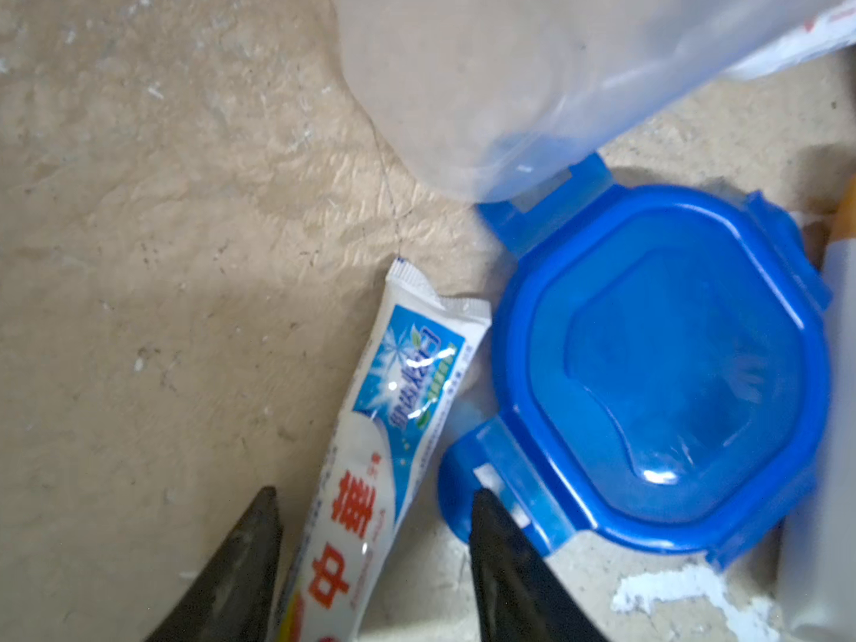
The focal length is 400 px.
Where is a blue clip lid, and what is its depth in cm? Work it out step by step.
Pixel: (660, 350)
Edges: (617, 541), (673, 186)
Span in the image = √((673 − 617)² + (541 − 186)²) = 359 px
Actual span ≈ 8.5 cm
Depth = focal length × actual span / span in the image = 400 × 8.5 / 359 = 9.5 cm
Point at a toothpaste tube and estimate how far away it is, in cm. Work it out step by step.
Pixel: (429, 331)
Edges: (328, 449), (421, 481)
Span in the image = √((421 − 328)² + (481 − 449)²) = 98 px
Actual span ≈ 2.3 cm
Depth = focal length × actual span / span in the image = 400 × 2.3 / 98 = 9.4 cm
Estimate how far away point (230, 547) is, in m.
0.074
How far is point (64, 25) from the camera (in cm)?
9.5
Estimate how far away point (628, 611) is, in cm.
11.0
